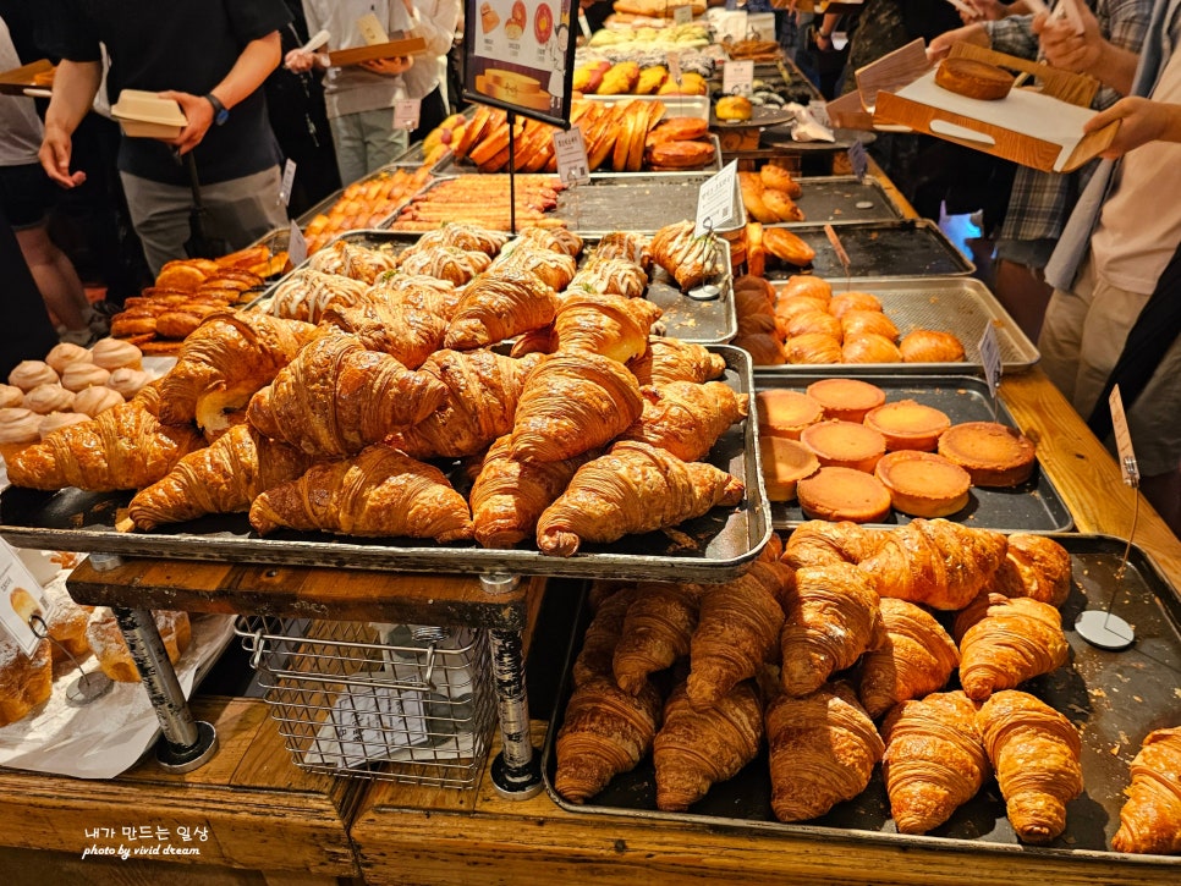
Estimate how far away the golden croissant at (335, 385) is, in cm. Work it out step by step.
Endpoints: (247, 419), (447, 390)
Actual span ≈ 12.6 cm
Span in the image = √((447 − 247)² + (419 − 390)²) = 202 px
Focal length ≈ 870 px
Depth = focal length × actual span / span in the image = 870 × 12.6 / 202 = 54.3 cm
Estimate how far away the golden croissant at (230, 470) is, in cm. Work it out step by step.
Endpoints: (137, 530), (282, 443)
Actual span ≈ 10.9 cm
Span in the image = √((282 − 137)² + (530 − 443)²) = 169 px
Depth = focal length × actual span / span in the image = 870 × 10.9 / 169 = 56.1 cm
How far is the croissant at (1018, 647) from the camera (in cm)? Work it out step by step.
Endpoints: (957, 645), (1069, 645)
Actual span ≈ 8.2 cm
Span in the image = 1069 − 957 = 112 px
Depth = focal length × actual span / span in the image = 870 × 8.2 / 112 = 63.7 cm
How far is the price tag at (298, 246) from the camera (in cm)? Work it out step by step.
Endpoints: (293, 220), (296, 266)
Actual span ≈ 5.8 cm
Span in the image = √((296 − 293)² + (266 − 220)²) = 46 px
Depth = focal length × actual span / span in the image = 870 × 5.8 / 46 = 109.7 cm
